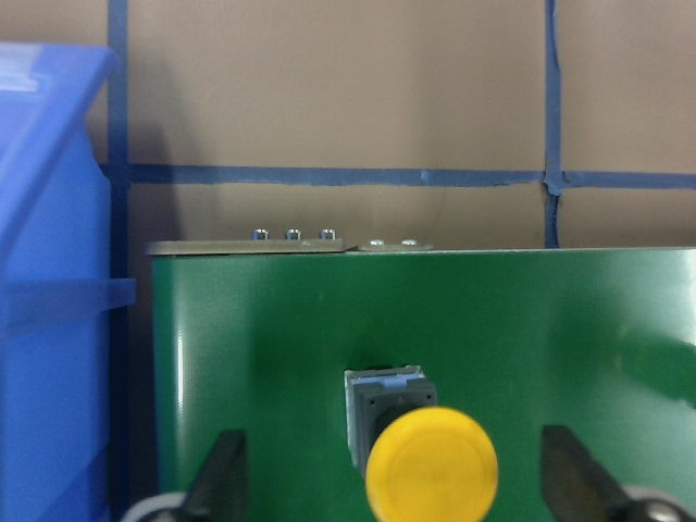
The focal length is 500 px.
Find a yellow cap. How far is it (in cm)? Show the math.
Position in the image: (431, 464)
Endpoints: (368, 464), (496, 464)
Size in the image = 496 - 368 = 128 px
Actual size ≈ 3.9 cm
Depth = focal length × actual size / size in the image = 500 × 3.9 / 128 = 15.2 cm
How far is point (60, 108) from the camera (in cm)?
18.1
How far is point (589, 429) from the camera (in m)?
0.22
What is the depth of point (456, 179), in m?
0.29
